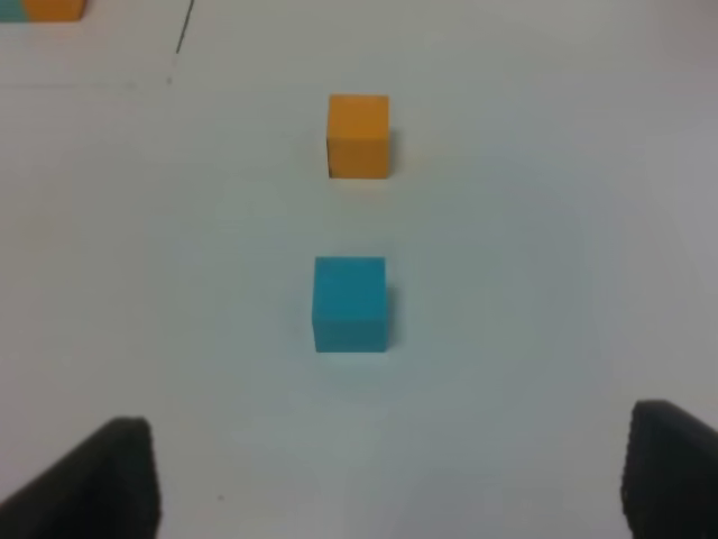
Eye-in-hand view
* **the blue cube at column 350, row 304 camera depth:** 37.5 cm
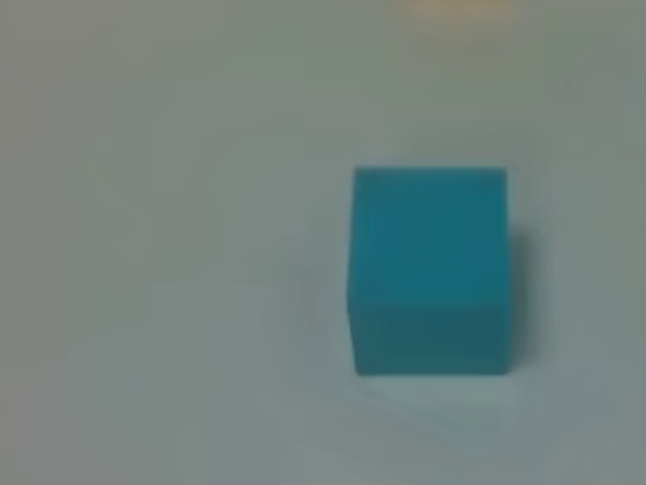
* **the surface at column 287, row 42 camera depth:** 47.7 cm
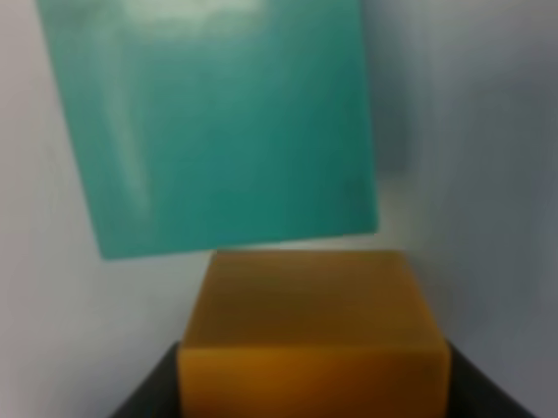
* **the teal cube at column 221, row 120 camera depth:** 8.9 cm
